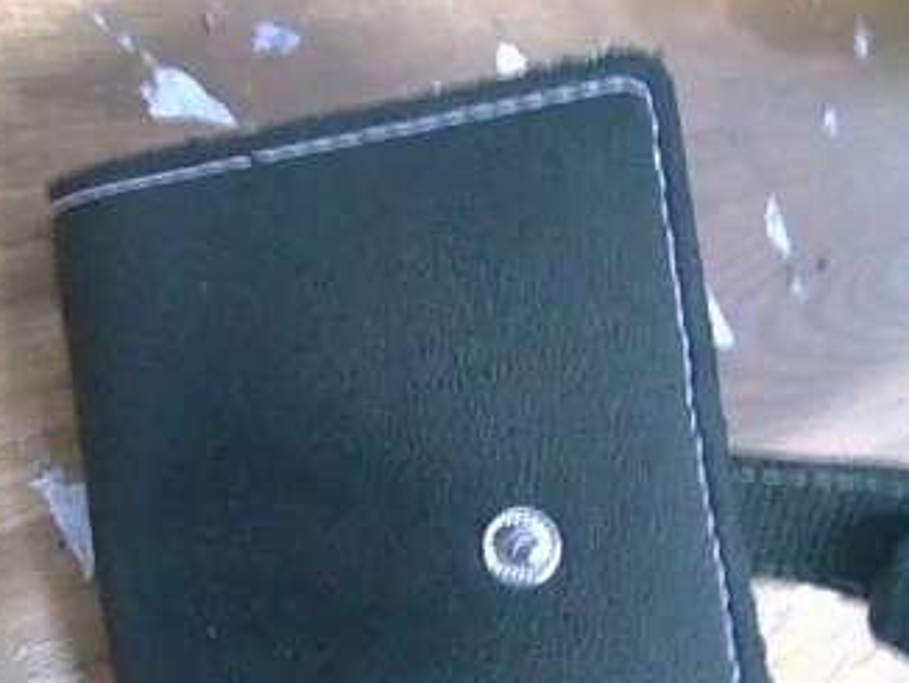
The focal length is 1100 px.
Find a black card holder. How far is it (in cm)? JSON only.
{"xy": [425, 584], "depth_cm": 12.4}
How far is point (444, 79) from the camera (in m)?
0.179
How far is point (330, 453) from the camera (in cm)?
12.3
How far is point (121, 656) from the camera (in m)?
0.130
